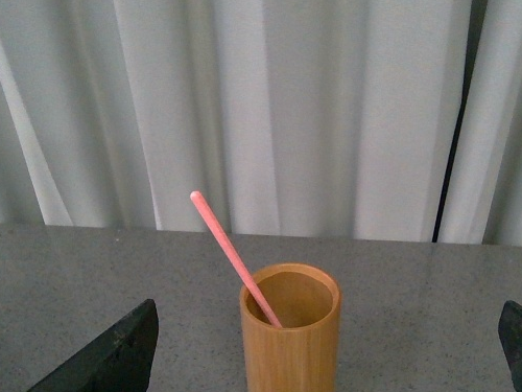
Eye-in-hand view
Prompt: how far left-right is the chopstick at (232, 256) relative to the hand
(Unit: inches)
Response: left 2.0 inches

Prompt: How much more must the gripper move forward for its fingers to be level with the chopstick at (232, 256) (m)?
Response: ~0.187 meters

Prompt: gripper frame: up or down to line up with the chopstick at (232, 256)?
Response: down

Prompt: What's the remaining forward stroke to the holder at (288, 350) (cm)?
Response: ~13.9 centimeters

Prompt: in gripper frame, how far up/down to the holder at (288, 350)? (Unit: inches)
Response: down 6.5 inches

